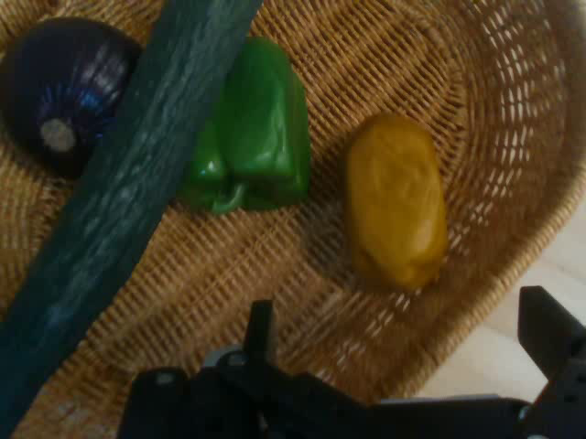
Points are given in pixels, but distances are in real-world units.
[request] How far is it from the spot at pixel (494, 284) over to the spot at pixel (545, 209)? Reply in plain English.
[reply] Close to 1.8 inches.
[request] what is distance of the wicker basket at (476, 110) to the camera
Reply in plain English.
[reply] Approximately 12.7 inches.
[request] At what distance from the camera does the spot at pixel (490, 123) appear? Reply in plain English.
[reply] Roughly 12.6 inches.
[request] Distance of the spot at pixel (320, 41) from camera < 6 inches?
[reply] no
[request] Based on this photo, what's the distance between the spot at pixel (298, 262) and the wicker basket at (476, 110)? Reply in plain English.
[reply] They're about 5.4 inches apart.
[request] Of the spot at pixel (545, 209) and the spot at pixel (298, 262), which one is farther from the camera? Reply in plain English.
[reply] The farther one is the spot at pixel (298, 262).
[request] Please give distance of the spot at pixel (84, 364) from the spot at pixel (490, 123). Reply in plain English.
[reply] I get 10.1 inches.
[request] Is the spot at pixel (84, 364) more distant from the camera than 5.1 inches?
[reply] yes
